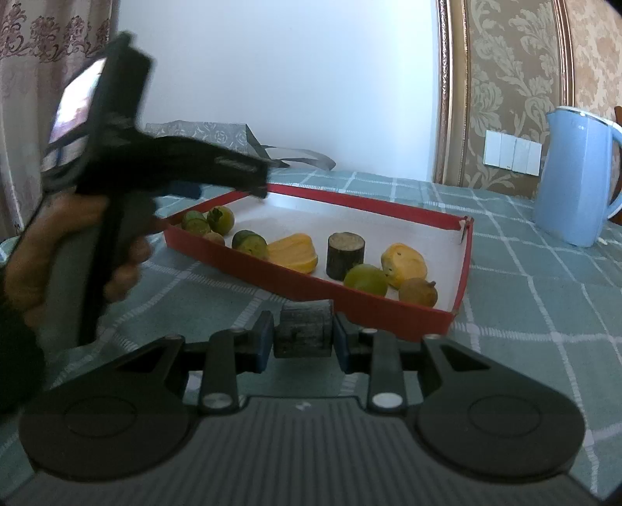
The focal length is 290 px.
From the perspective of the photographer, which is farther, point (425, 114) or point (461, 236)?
point (425, 114)

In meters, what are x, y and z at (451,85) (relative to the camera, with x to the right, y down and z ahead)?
(0.355, -0.390, 0.551)

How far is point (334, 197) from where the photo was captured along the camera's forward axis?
395 mm

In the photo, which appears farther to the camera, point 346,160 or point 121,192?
point 346,160

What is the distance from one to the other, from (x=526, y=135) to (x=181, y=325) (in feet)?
2.709

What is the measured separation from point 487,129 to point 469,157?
94 millimetres

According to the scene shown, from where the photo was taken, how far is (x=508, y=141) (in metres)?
0.562

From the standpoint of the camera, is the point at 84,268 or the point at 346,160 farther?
the point at 346,160

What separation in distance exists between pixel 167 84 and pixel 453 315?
3.698ft

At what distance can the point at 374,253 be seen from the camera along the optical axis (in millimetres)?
309

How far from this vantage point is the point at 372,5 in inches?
23.00

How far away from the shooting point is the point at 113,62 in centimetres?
11.0

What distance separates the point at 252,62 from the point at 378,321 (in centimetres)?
86.8

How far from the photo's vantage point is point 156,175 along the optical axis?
6.20 inches

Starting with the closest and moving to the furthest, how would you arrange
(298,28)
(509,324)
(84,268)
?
1. (84,268)
2. (509,324)
3. (298,28)

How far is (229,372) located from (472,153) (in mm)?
755

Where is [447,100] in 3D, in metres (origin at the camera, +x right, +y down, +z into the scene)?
(0.347, -0.356, 0.571)

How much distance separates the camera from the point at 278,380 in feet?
0.551

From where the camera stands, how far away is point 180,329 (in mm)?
207

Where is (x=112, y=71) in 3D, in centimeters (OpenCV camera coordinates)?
(-10.5, -9.7, 11.1)

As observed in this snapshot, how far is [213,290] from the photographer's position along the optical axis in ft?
0.833

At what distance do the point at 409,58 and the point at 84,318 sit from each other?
0.859m

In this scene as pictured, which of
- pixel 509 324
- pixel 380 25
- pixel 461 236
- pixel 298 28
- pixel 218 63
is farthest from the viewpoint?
pixel 218 63
